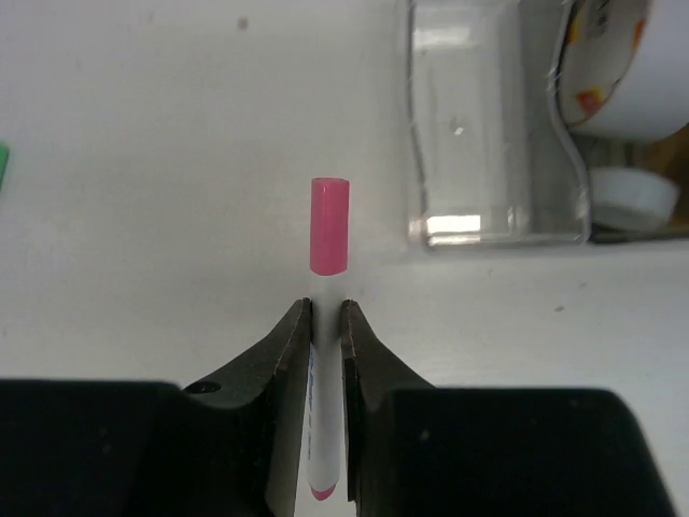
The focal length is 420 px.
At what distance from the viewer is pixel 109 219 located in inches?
10.04

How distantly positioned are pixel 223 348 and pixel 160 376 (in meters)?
0.042

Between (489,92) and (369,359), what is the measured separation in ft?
0.758

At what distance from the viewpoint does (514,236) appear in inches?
10.47

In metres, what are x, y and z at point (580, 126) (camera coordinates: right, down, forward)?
(0.122, -0.072, 0.217)

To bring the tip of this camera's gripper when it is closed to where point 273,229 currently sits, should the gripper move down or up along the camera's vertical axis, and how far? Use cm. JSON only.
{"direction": "up", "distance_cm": 3.8}

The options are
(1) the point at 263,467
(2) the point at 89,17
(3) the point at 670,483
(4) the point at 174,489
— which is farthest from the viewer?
(3) the point at 670,483

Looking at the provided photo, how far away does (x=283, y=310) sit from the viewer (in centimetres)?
26.1

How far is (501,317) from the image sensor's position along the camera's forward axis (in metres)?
0.267

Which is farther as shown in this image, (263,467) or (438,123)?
(438,123)

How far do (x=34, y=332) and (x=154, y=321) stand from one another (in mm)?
73

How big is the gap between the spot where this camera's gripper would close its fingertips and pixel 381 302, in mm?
118

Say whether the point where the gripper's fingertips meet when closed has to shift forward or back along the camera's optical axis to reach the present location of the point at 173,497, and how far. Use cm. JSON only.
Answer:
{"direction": "back", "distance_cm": 11.1}

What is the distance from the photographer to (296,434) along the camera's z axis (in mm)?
106

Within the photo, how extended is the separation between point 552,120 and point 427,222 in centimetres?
8.8

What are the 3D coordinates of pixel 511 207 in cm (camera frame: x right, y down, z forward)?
(10.6, -3.6, 26.6)

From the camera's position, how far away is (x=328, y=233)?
13.7 centimetres

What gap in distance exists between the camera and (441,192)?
0.865ft

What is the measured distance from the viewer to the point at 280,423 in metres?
0.078

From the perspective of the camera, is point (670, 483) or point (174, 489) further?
point (670, 483)

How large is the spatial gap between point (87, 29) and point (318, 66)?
14.1 centimetres

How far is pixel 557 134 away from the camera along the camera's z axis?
0.223 m

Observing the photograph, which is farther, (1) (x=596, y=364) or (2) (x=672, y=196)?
(1) (x=596, y=364)

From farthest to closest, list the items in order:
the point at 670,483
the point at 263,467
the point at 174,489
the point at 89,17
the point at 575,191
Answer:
the point at 670,483
the point at 89,17
the point at 575,191
the point at 263,467
the point at 174,489

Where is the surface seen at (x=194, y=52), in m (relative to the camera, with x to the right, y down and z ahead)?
(-0.092, -0.130, 0.256)

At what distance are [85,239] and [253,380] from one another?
0.747 ft

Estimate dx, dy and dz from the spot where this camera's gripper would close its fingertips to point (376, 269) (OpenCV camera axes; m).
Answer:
(0.026, -0.014, 0.113)
